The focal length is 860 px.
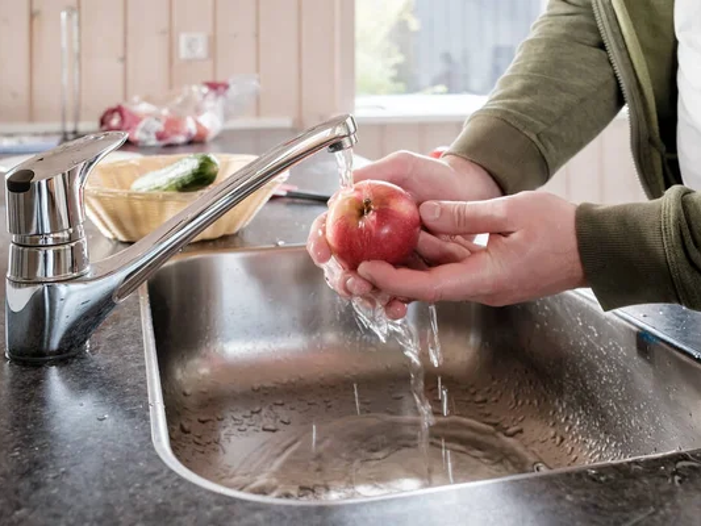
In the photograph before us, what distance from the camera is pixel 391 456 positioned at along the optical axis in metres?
0.94

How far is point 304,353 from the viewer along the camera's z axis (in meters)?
1.16

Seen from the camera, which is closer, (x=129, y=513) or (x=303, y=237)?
(x=129, y=513)

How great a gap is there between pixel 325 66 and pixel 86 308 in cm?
216

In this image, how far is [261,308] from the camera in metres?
1.18

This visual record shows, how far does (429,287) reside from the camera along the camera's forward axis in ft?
2.54

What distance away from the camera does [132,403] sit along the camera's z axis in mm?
644

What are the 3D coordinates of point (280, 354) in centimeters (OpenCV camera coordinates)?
(-9, 12, 115)

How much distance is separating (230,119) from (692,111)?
5.66 ft

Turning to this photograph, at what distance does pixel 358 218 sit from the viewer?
2.89 ft

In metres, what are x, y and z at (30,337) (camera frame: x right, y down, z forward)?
(-0.27, 0.06, 0.72)

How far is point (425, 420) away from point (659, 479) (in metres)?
0.53

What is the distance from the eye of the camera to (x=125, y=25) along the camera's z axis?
2585 millimetres

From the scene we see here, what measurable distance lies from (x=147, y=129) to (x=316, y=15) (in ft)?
2.61

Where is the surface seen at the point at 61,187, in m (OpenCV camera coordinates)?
(-0.23, -0.06, 0.69)

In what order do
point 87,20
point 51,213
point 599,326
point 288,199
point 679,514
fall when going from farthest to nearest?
1. point 87,20
2. point 288,199
3. point 599,326
4. point 51,213
5. point 679,514

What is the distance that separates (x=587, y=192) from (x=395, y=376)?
2158mm

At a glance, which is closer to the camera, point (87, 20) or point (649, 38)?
point (649, 38)

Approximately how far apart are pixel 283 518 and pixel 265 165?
1.20 ft

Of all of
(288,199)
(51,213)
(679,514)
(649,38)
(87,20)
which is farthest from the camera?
(87,20)

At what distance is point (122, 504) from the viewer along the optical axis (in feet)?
1.60

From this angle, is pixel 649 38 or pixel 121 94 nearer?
pixel 649 38

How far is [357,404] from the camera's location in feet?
3.49
